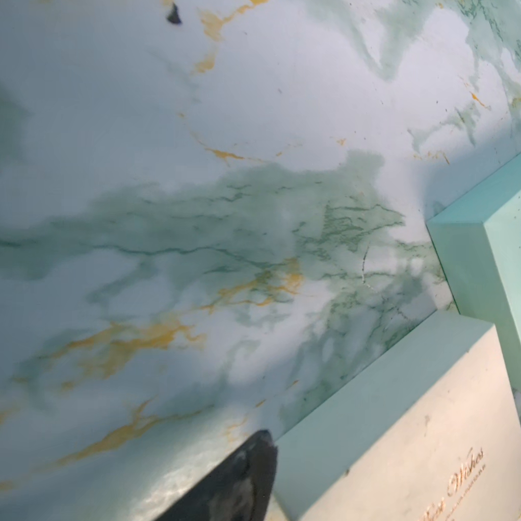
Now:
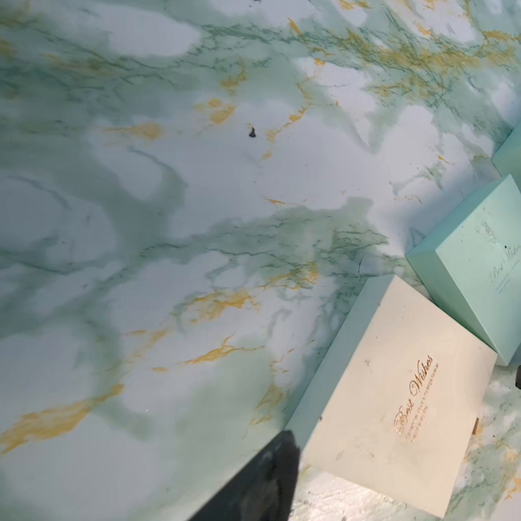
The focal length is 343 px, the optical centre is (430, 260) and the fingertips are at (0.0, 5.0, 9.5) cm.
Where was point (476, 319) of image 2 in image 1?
[515, 334]
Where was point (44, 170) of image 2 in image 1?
out of view
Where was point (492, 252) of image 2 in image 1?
out of view
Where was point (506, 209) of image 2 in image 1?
out of view
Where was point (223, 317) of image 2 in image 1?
[132, 369]
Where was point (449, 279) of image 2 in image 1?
[497, 281]
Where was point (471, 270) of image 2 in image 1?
[519, 262]
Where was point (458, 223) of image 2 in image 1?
[506, 196]
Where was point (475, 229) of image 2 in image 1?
out of view
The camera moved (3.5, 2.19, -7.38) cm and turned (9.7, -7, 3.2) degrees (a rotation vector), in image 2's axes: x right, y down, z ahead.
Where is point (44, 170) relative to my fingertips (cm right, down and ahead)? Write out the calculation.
In image 1: out of view, so can't triangulate
Depth ~ 14.3 cm
Right of the camera ~ -16.2 cm
Down from the camera ~ -3.5 cm
From the fingertips = (right, down, depth) - fingertips = (-16.2, -3.5, 14.3) - (0.0, 5.0, 9.5) = (-16.2, -8.5, 4.8) cm
Between the fingers? no
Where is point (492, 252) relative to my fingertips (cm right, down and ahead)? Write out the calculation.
In image 1: out of view, so can't triangulate
Depth ~ 23.7 cm
Right of the camera = (x - centre x) * depth / focal length = (492 - 430) * 23.7 / 343 = 4.3 cm
Down from the camera = (y - centre y) * depth / focal length = (252 - 260) * 23.7 / 343 = -0.6 cm
From the fingertips = (right, down, depth) - fingertips = (4.3, -0.6, 23.7) - (0.0, 5.0, 9.5) = (4.3, -5.6, 14.2) cm
Between the fingers? no
